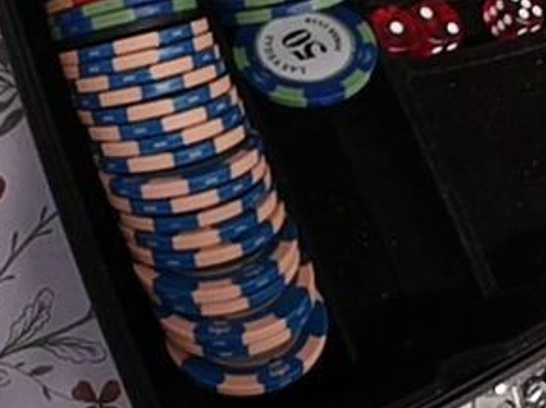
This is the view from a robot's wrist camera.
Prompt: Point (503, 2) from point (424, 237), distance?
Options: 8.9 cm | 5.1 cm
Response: 8.9 cm

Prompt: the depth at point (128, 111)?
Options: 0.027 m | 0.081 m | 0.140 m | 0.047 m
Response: 0.140 m

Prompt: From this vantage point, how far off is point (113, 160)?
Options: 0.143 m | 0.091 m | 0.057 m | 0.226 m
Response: 0.143 m

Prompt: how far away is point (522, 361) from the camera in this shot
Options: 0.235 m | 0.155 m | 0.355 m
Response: 0.155 m

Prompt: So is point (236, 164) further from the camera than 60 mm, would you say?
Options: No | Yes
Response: Yes

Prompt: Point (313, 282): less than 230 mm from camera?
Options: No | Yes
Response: Yes

